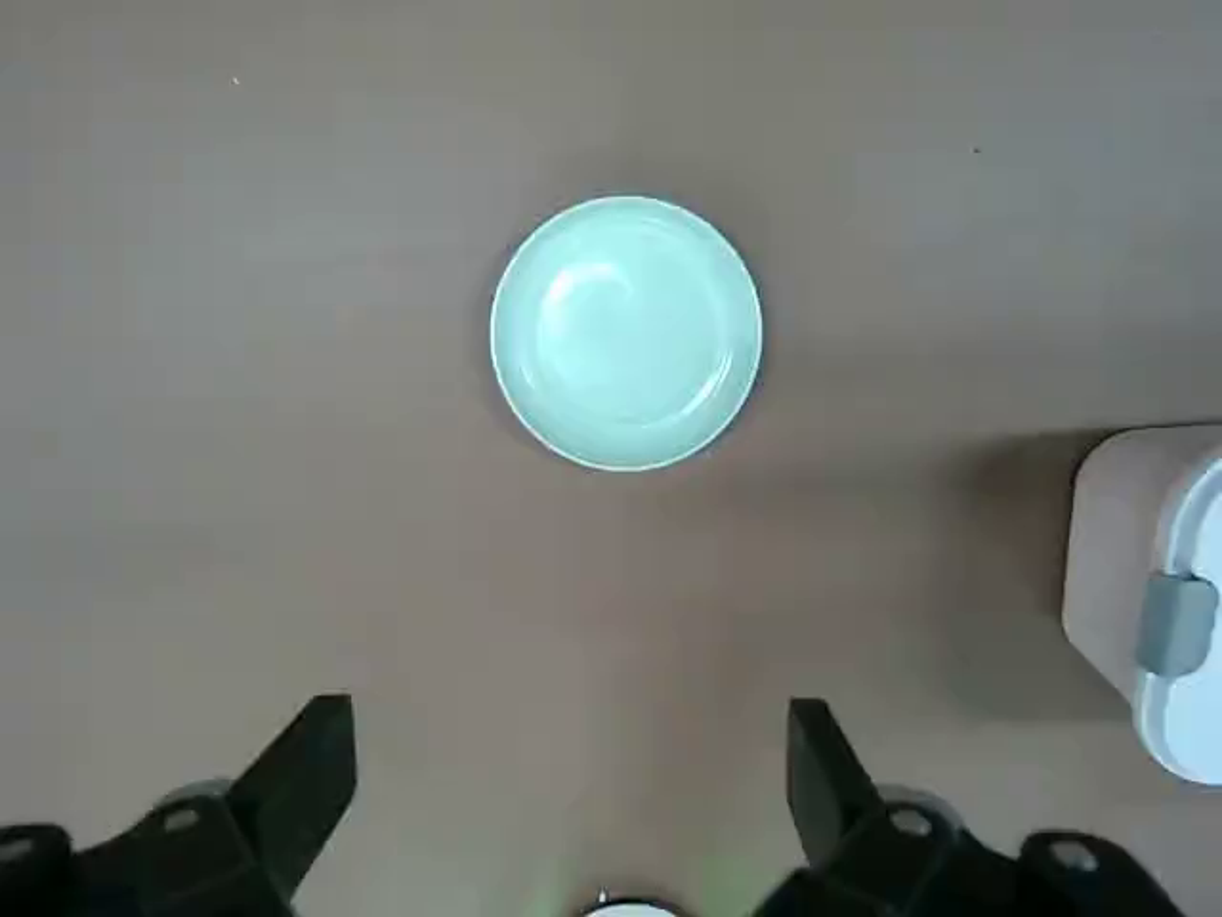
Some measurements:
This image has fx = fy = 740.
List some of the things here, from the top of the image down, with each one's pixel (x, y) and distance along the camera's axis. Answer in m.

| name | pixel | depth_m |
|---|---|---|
| light green plate | [627, 331] | 0.558 |
| white plastic container | [1144, 554] | 0.472 |

